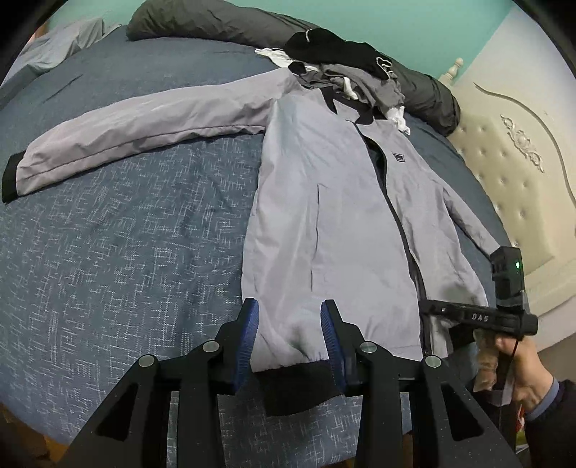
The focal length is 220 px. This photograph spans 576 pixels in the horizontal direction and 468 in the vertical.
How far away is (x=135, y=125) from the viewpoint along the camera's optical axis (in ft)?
0.607

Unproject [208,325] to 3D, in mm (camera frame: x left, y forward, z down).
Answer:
(65, 165, 62)

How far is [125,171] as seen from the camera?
0.642 ft

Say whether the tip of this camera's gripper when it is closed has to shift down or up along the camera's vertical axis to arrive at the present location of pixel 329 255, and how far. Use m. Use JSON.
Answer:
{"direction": "up", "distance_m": 0.029}

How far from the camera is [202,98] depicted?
0.237 m

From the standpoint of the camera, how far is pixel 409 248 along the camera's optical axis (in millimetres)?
303

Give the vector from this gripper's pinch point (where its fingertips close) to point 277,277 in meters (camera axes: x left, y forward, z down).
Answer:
(0.009, 0.061, -0.011)

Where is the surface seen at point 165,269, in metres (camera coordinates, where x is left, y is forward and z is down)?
(0.107, 0.173, 0.017)

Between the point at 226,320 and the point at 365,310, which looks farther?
the point at 365,310

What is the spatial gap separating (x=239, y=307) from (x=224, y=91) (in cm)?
30.0

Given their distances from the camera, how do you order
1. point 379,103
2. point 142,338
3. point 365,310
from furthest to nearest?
point 379,103 → point 365,310 → point 142,338

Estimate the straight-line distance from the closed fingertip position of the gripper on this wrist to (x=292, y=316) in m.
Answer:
0.054

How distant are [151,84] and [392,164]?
0.527 m

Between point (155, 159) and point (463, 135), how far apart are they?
128.6cm

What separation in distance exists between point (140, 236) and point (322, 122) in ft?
1.176

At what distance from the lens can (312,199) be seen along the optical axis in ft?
0.859

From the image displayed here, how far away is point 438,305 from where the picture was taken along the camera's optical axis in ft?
0.791

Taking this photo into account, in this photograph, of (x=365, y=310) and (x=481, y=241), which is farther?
(x=481, y=241)

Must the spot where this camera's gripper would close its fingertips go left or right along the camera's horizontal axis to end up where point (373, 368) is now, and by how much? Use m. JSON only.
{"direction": "right", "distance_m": 0.029}

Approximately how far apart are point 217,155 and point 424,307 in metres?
0.336

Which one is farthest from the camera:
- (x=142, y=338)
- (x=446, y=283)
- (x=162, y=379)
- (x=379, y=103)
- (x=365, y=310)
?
(x=379, y=103)

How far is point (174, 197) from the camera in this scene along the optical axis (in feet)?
0.693

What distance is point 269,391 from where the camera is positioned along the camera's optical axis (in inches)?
5.95

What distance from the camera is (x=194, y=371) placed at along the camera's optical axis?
0.063 m

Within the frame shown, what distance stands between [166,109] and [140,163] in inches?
2.98

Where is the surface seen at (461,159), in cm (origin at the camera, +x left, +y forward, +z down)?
(-85.6, 79.4, -44.4)
